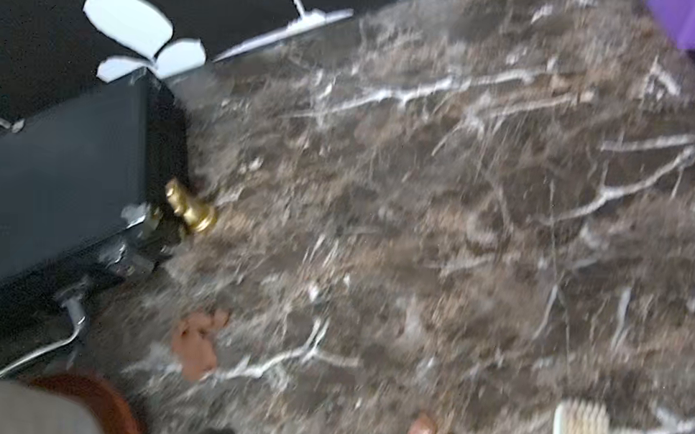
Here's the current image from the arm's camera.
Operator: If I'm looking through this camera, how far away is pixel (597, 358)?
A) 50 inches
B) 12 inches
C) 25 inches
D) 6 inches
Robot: B
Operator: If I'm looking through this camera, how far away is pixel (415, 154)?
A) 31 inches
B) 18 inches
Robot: B
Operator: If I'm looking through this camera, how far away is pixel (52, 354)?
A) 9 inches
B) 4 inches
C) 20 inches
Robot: C
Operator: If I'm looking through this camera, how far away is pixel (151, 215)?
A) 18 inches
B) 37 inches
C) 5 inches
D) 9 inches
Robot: A
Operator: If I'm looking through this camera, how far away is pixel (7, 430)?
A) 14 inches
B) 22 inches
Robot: A
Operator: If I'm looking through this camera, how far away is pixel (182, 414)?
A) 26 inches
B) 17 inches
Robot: B
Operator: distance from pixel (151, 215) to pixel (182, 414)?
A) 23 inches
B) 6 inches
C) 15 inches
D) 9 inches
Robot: B
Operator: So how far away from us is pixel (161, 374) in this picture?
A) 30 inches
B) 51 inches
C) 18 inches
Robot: C
